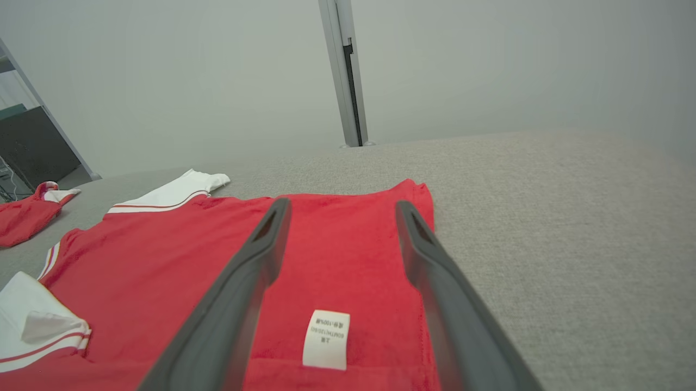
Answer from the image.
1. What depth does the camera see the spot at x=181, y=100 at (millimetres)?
733 millimetres.
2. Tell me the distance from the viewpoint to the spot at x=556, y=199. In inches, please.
9.6 inches.
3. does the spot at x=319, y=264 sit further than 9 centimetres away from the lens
Yep.
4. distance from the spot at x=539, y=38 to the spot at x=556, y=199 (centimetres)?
47.7 centimetres.
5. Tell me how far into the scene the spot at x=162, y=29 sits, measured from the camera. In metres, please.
0.633 metres.
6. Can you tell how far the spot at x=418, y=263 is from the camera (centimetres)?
8.1 centimetres.
